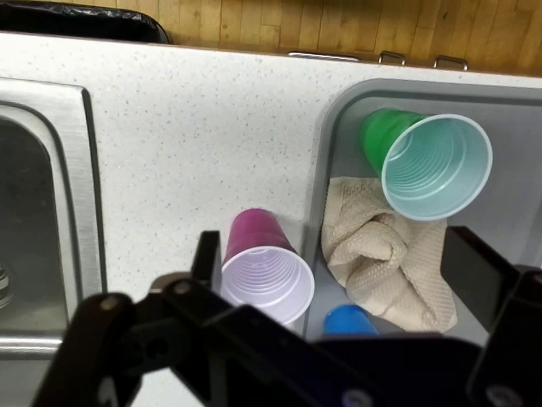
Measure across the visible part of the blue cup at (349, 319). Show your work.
Actual size ~ 5.6 cm
Edges: (324, 319), (369, 319)
Size in the image = 369 - 324 = 45 px
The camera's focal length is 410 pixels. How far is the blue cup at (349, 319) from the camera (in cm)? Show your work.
Depth = focal length * actual size / size in the image = 410 * 5.6 / 45 = 51.0 cm
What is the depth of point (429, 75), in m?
0.439
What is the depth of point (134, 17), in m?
0.704
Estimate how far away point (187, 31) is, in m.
1.173
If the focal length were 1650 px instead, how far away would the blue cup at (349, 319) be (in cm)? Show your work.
Depth = focal length * actual size / size in the image = 1650 * 5.6 / 45 = 205.3 cm
